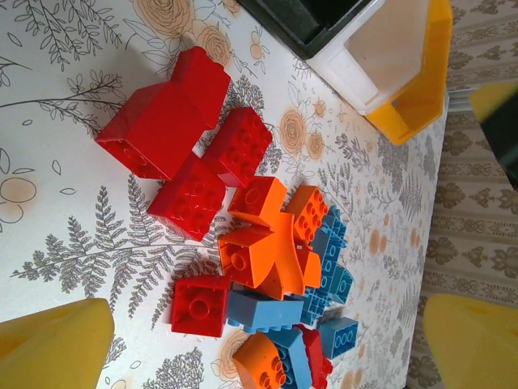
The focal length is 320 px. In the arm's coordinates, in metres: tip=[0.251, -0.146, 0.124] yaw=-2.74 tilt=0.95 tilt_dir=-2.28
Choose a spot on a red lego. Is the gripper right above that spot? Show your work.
Red lego: at (235, 154)
Spot straight below the gripper: (99, 251)
Error right in the picture: about 0.079 m
Error up in the picture: about 0.051 m
Picture right, in the arm's axes = (cos(yaw), sin(yaw)) = (cos(-2.74), sin(-2.74)) = (-0.920, -0.391)
Picture up, in the arm's axes = (-sin(yaw), cos(yaw)) = (0.391, -0.920)
Move = error right * picture right + error up * picture up = 0.079 * (-0.920, -0.391) + 0.051 * (0.391, -0.920) = (-0.053, -0.078) m
Target = tip + move = (0.251, -0.146) + (-0.053, -0.078) = (0.198, -0.224) m
Length of the move = sqrt((-0.053)^2 + (-0.078)^2) = 0.094 m
Lined up (within 0.02 m)? 0.094 >= 0.02, so no
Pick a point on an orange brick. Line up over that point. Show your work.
Orange brick: at (257, 362)
Spot straight below the gripper: (99, 251)
Error right in the picture: about 0.110 m
Error up in the picture: about -0.112 m
Picture right, in the arm's axes = (cos(yaw), sin(yaw)) = (cos(-2.74), sin(-2.74)) = (-0.920, -0.391)
Picture up, in the arm's axes = (-sin(yaw), cos(yaw)) = (0.391, -0.920)
Move = error right * picture right + error up * picture up = 0.110 * (-0.920, -0.391) + (-0.112) * (0.391, -0.920) = (-0.145, 0.060) m
Target = tip + move = (0.251, -0.146) + (-0.145, 0.060) = (0.106, -0.086) m
Length of the move = sqrt((-0.145)^2 + 0.060^2) = 0.157 m
Lined up to begin with (within 0.02 m)? 0.157 >= 0.02, so no
